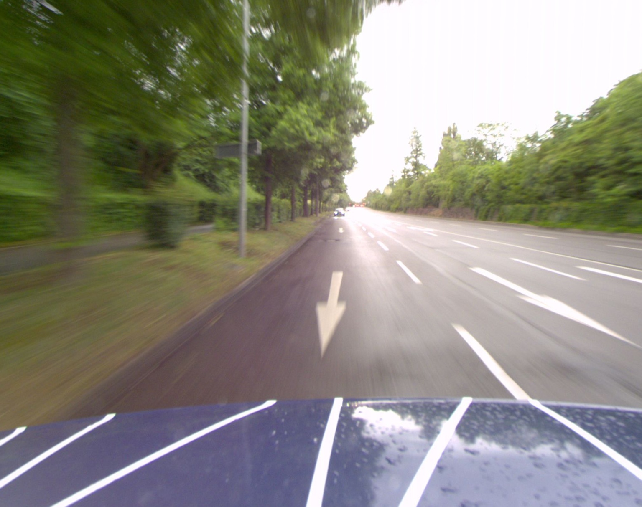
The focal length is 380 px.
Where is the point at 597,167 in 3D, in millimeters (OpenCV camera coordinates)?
(15952, -4933, 20637)

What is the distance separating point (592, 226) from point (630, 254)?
29.5ft

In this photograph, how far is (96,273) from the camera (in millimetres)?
6354

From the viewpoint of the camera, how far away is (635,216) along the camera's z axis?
1665cm

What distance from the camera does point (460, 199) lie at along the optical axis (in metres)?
39.9

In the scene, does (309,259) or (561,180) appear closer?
(309,259)

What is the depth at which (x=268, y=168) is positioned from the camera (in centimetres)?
1678

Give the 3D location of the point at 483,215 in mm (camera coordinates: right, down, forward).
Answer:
(14667, -3431, 33260)

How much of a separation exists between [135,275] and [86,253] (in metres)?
1.65

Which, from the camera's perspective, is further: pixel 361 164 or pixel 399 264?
pixel 361 164

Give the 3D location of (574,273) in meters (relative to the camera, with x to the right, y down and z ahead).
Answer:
(5.97, 0.45, 8.76)

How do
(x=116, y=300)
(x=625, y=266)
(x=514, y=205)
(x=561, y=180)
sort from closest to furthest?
(x=116, y=300) < (x=625, y=266) < (x=561, y=180) < (x=514, y=205)

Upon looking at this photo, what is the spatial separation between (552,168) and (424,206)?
3167cm

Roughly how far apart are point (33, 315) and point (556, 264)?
11004mm

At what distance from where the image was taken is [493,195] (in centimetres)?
3050

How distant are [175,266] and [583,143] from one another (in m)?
23.4

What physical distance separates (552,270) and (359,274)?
184 inches

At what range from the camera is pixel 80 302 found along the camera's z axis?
4.68 meters

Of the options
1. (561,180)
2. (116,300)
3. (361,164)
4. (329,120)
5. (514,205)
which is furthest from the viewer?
(361,164)

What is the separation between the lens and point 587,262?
33.7 feet

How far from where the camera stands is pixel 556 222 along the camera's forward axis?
22332mm

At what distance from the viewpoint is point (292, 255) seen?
1336 centimetres

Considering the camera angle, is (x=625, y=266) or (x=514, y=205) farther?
(x=514, y=205)
